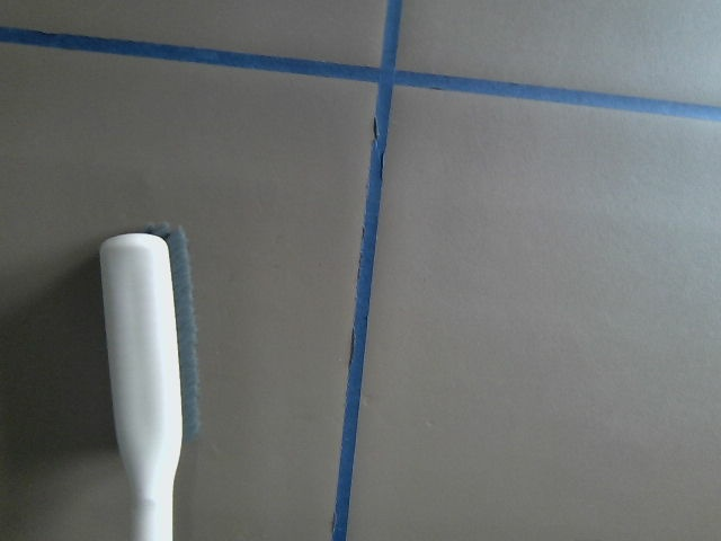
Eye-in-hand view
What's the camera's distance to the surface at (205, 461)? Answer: 37.3 centimetres.
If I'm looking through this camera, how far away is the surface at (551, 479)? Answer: 38.6 centimetres.
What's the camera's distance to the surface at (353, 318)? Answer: 37.0 centimetres.
